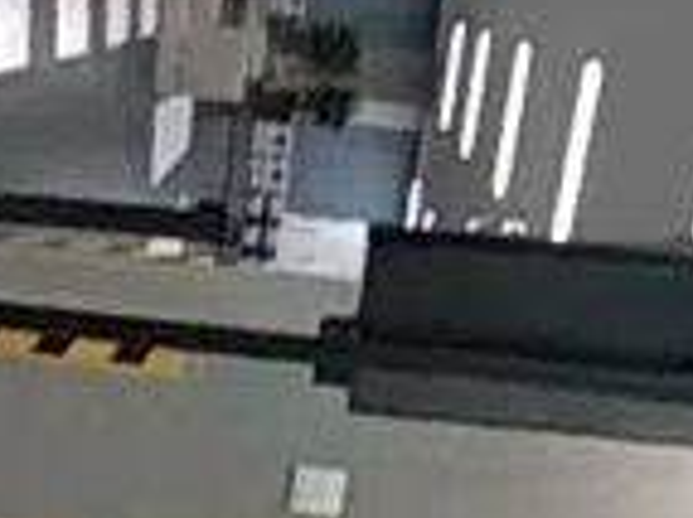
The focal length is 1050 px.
Which has the larger distance to the camera, the spot at column 613, row 7 or the spot at column 283, row 409?
The spot at column 613, row 7
From where this photo was taken, how far away is the spot at column 230, row 505 (cm)? Roughly is fine. Say it as you would aloud.
Two hundred fifty-four centimetres
The spot at column 75, row 481 is less than 380 centimetres from camera, true?
Yes
What is the Euclidean distance between the spot at column 283, row 409 and the spot at column 128, row 438 (cm)? Roughly is fine. Say it as you would aloud.
Thirty-nine centimetres
I want to know how far the spot at column 128, row 99 is from the camera. Give it in cm. Roughly is fine. Say it as you would aloud.
Five hundred seventy-nine centimetres
What's the z-distance of the spot at column 516, row 423 from the camera (cm)? Roughly is fine. Say it as you would aloud.
One hundred eighty-seven centimetres
Is the spot at column 128, row 438 less than 450 centimetres from the camera?
Yes
